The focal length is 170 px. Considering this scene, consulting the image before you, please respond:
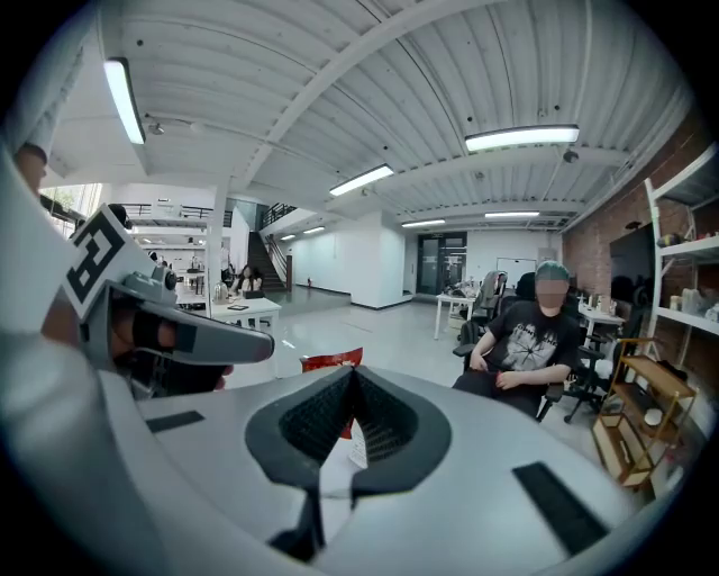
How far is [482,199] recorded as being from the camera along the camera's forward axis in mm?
3088

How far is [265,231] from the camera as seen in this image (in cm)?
550.6

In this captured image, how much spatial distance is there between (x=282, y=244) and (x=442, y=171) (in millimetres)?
5147

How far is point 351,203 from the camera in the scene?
412.2 cm

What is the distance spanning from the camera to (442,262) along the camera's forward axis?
190.03 inches

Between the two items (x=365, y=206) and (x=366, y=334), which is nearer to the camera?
(x=366, y=334)

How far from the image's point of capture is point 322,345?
236.3 centimetres

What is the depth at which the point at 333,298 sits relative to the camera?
4758 mm

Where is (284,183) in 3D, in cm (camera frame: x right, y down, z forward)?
(-151.9, -209.2, 306.2)

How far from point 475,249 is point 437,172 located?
117.54 inches

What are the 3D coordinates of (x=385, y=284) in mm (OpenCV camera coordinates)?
(816, -3, 4818)

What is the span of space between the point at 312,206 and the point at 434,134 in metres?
3.109

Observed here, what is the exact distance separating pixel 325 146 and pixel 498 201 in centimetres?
386.0

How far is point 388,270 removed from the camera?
15.906 ft

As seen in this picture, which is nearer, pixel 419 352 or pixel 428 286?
pixel 419 352

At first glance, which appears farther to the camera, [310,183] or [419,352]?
[310,183]

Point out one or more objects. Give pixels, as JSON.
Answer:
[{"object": "red tea bag", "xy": [334, 361]}]

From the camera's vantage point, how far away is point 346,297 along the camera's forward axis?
515.9cm
